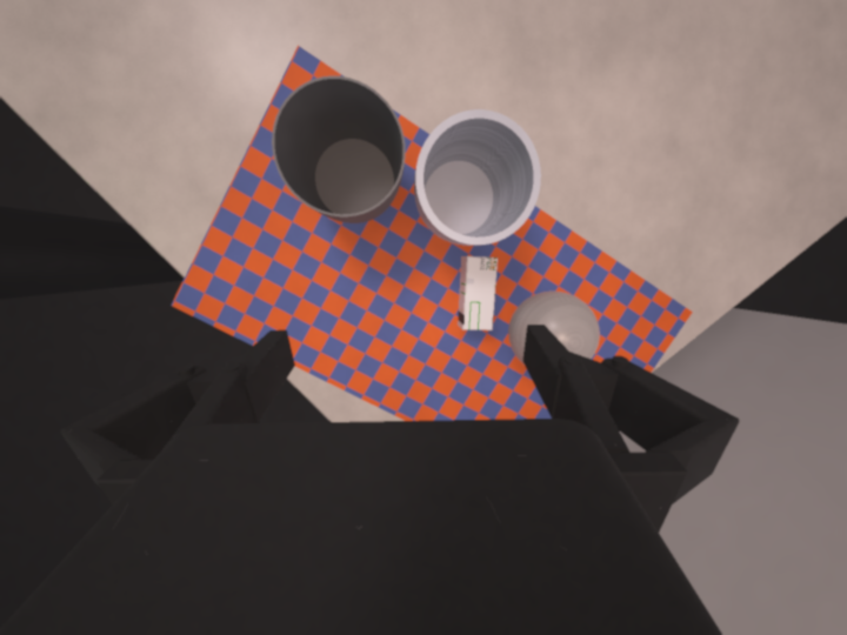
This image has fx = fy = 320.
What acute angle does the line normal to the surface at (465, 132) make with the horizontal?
3°

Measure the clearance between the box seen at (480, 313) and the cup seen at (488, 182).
0.4 inches

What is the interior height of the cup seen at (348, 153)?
2.9 inches

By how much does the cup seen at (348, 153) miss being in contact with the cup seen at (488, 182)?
0.3 inches

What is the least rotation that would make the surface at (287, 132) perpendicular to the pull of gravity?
89°

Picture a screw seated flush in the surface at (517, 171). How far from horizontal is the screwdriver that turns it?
3°

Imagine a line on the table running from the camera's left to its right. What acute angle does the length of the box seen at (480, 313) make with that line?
88°

